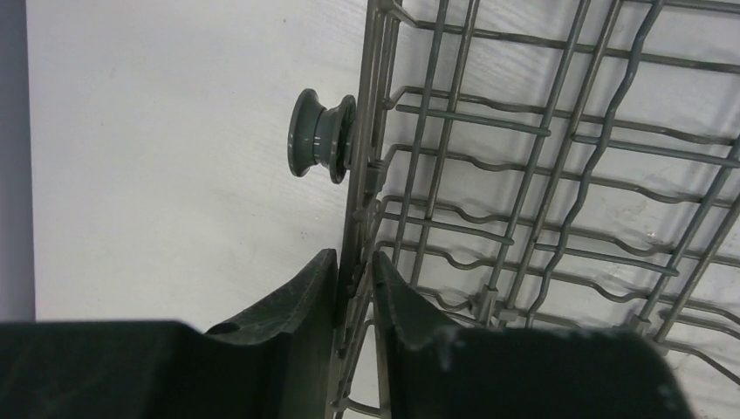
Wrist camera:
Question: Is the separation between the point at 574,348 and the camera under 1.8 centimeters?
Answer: No.

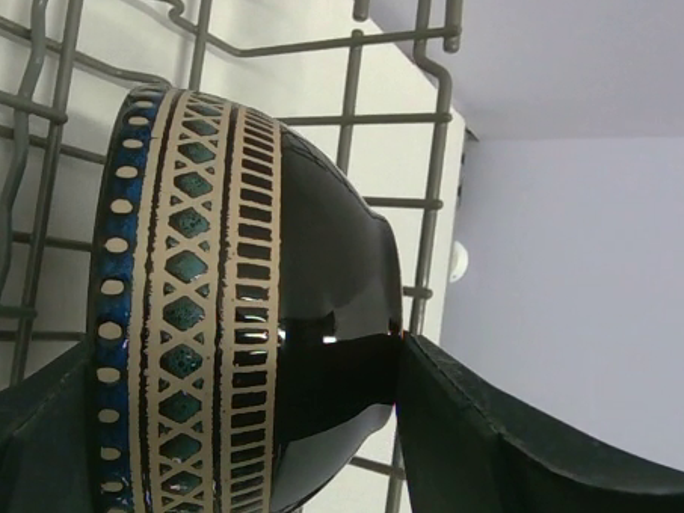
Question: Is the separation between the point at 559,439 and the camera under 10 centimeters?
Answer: Yes.

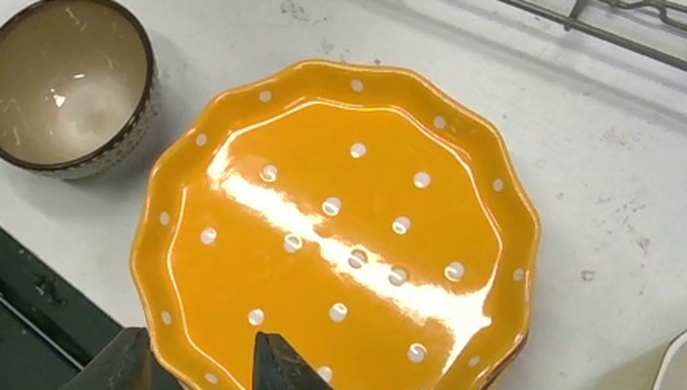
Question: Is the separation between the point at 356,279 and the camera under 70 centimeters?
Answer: Yes.

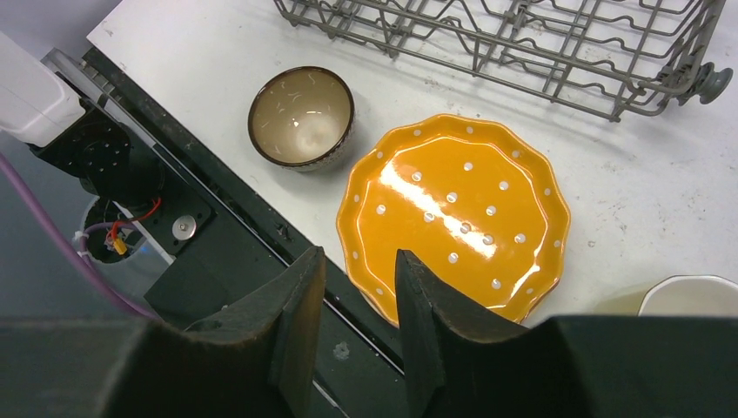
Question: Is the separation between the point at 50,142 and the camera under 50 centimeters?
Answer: Yes.

